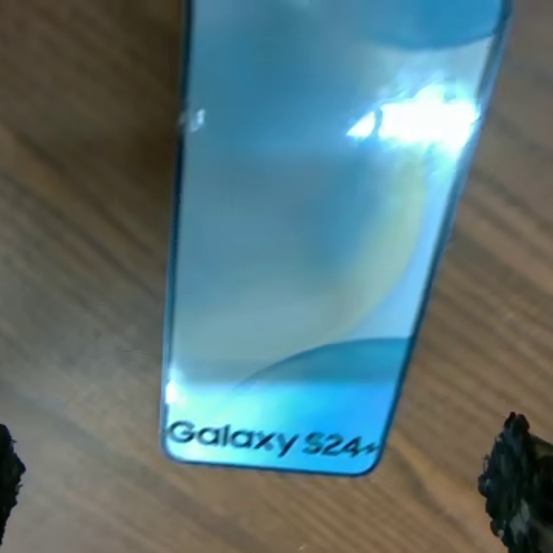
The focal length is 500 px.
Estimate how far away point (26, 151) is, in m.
0.13
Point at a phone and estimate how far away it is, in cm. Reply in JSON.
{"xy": [340, 85], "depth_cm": 12.0}
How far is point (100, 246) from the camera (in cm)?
14.6
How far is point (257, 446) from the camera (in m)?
0.17
